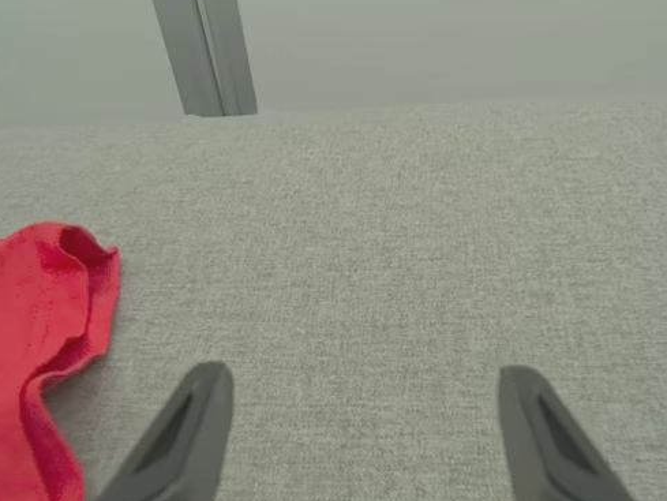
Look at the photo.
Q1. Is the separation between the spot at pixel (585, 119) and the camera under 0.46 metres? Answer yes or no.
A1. yes

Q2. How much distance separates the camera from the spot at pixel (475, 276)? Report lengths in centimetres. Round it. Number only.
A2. 22

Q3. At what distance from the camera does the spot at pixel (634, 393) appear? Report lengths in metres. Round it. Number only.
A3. 0.18

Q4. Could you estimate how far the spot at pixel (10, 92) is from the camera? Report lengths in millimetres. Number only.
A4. 690

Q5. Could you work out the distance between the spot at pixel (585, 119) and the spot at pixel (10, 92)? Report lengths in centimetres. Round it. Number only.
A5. 58

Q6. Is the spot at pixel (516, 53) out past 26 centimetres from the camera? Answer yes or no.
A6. yes

